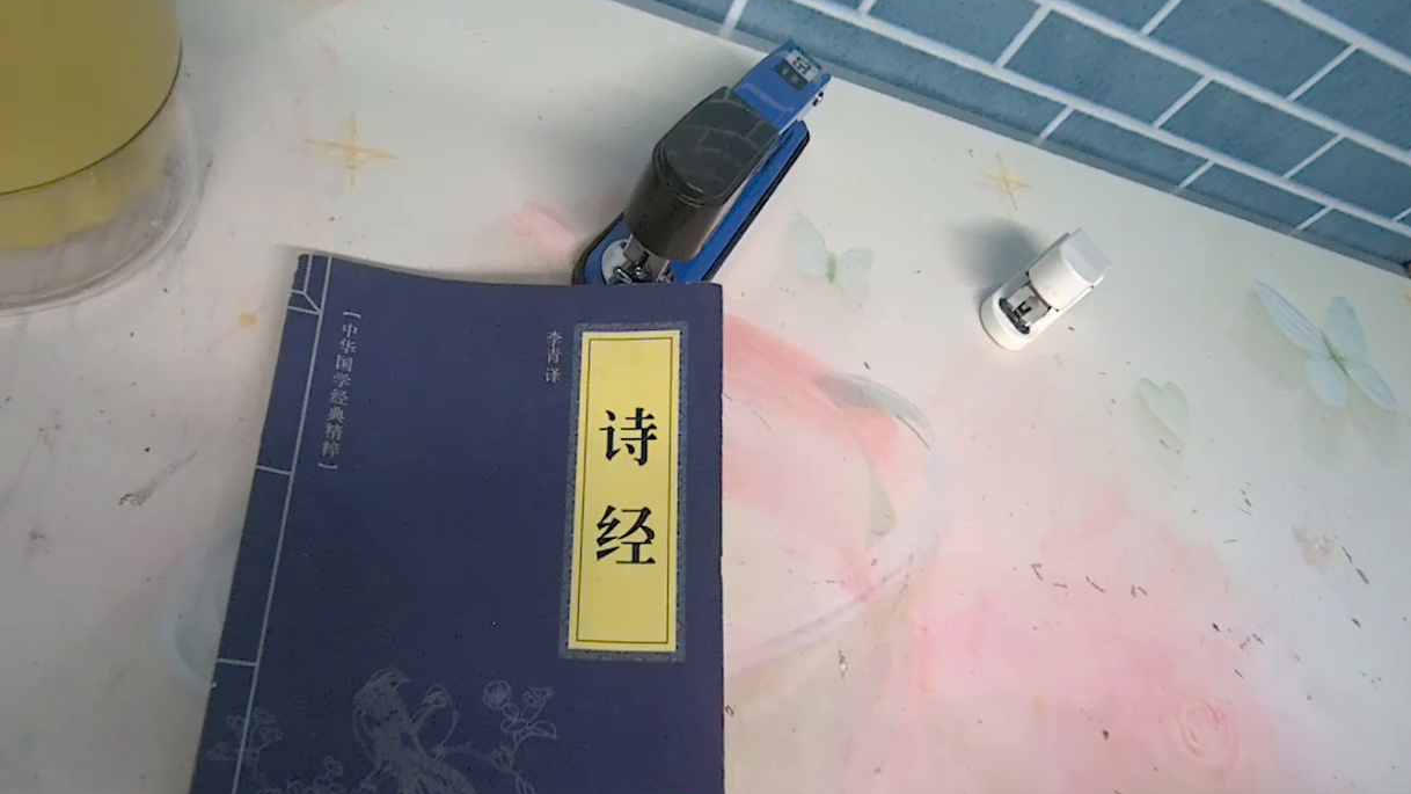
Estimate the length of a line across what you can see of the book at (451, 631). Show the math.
Real span ≈ 12.6 cm
Opposite edges: (223, 631), (721, 631)
Span in pixels = 721 − 223 = 498 px
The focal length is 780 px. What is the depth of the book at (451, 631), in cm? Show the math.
Depth = focal length × real span ÷ span in pixels = 780 × 12.6 ÷ 498 = 19.7 cm
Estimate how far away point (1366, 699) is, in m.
0.358
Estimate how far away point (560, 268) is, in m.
0.278
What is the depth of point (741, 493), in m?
0.270
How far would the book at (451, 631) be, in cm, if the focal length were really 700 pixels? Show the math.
Depth = focal length × real span ÷ span in pixels = 700 × 12.6 ÷ 498 = 17.7 cm
